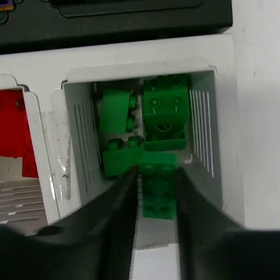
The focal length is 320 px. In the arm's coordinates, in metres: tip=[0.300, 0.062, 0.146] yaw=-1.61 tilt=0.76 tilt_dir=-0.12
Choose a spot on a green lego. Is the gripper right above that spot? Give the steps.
Green lego: pixel (159, 200)
Going straight down, the gripper lands at: (156, 169)
Gap right in the image ≈ 0.002 m
Gap up in the image ≈ -0.016 m
Image right, in the arm's axes = (cos(yaw), sin(yaw)) = (cos(-1.61), sin(-1.61)) = (-0.039, -0.999)
Image up, in the arm's axes = (-sin(yaw), cos(yaw)) = (0.999, -0.039)
Move = gap right · image right + gap up · image up = 0.002 · (-0.039, -0.999) + (-0.016) · (0.999, -0.039) = (-0.016, -0.001) m
Target = tip + move = (0.300, 0.062) + (-0.016, -0.001) = (0.284, 0.061) m
Length of the move = √((-0.016)² + (-0.001)²) = 0.016 m
Lined up (within 0.02 m)? 0.016 < 0.02, so yes
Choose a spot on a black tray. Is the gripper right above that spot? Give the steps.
Black tray: pixel (115, 24)
Going straight down, the gripper lands at: (156, 169)
Gap right in the image ≈ -0.020 m
Gap up in the image ≈ 0.069 m
Image right, in the arm's axes = (cos(yaw), sin(yaw)) = (cos(-1.61), sin(-1.61)) = (-0.039, -0.999)
Image up, in the arm's axes = (-sin(yaw), cos(yaw)) = (0.999, -0.039)
Move = gap right · image right + gap up · image up = -0.020 · (-0.039, -0.999) + 0.069 · (0.999, -0.039) = (0.070, 0.017) m
Target = tip + move = (0.300, 0.062) + (0.070, 0.017) = (0.370, 0.079) m
Length of the move = √(0.070² + 0.017²) = 0.072 m
Lined up (within 0.02 m)? 0.072 ≥ 0.02, so no
